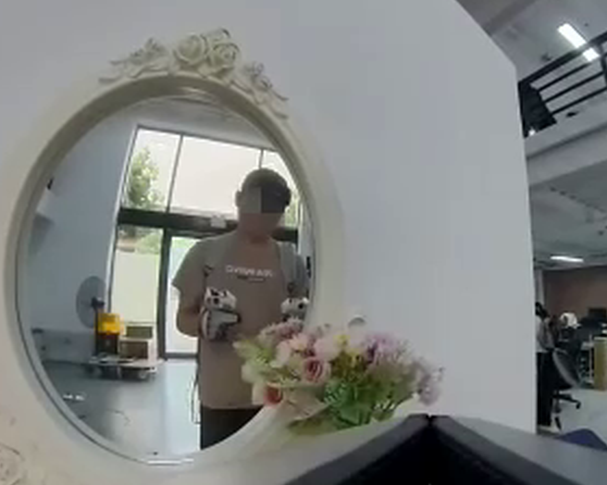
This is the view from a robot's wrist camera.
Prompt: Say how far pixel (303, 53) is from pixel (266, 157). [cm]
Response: It's about 22 centimetres.

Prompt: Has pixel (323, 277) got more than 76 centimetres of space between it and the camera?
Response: no

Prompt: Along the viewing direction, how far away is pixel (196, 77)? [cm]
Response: 50 centimetres or so.

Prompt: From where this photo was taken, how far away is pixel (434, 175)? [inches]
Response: That's 26 inches.

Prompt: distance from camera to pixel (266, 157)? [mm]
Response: Somewhere near 555 millimetres.

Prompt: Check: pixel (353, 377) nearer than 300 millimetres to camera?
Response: no

